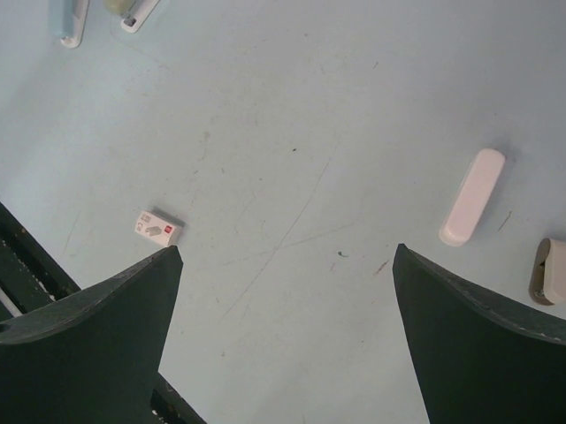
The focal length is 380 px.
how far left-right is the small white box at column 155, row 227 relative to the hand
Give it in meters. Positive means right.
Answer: -0.167
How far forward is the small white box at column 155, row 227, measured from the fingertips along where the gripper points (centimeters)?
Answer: 20.6
